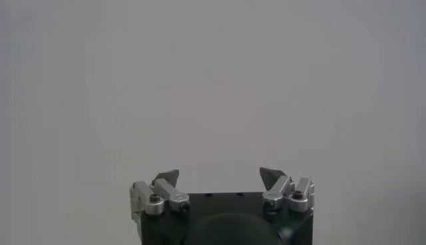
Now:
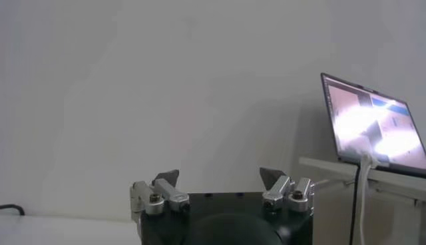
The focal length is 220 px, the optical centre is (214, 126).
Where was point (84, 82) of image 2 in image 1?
hidden
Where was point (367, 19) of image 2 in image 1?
out of view
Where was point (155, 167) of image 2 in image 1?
out of view
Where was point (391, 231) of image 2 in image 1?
out of view
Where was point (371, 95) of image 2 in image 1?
out of view
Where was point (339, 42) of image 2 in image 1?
out of view
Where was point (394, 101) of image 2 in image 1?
out of view
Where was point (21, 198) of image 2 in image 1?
out of view
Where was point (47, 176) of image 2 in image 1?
out of view
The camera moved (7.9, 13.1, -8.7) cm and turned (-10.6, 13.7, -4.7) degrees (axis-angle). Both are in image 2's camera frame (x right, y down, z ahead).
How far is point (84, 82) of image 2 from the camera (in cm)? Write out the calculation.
Same point in image 1: hidden, so can't triangulate
Depth by eye ≈ 50.9 cm
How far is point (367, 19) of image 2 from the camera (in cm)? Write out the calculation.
Same point in image 1: out of view, so can't triangulate
Depth by eye ≈ 78.7 cm
